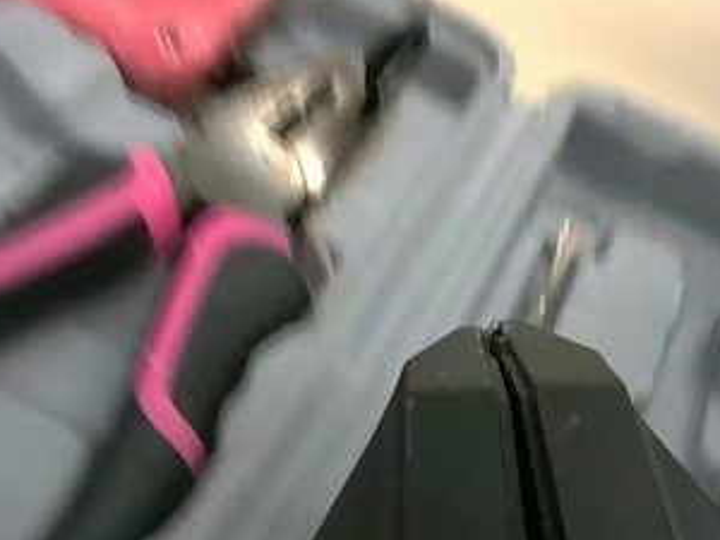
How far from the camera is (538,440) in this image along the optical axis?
0.07 m

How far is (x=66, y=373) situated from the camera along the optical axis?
138mm

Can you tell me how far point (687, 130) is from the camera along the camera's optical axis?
0.21 m

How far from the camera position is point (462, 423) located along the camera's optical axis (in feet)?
0.23

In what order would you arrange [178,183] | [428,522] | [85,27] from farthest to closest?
[85,27] → [178,183] → [428,522]

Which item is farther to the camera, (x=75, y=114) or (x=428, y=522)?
(x=75, y=114)

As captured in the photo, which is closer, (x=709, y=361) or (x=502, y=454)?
(x=502, y=454)

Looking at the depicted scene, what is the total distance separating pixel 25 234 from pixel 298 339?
44mm

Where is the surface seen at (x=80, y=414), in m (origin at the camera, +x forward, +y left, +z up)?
(0.134, 0.039, -0.020)

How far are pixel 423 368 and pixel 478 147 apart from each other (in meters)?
0.11

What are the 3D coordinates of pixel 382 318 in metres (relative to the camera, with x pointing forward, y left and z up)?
(0.151, -0.004, -0.008)

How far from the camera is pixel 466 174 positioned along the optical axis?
18.2cm

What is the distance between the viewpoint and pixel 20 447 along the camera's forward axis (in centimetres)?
12.9

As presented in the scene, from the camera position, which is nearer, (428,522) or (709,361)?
(428,522)

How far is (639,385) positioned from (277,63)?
0.10m

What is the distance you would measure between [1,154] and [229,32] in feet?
0.18

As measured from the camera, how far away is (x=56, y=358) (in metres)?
0.14

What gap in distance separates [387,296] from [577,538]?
0.315ft

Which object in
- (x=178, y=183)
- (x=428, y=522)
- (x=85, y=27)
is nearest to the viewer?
(x=428, y=522)

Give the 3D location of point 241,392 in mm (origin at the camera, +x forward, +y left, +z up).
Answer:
(139, 17, -18)

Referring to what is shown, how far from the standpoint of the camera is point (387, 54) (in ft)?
0.61

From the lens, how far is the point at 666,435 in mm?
157

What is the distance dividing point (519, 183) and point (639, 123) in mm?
42
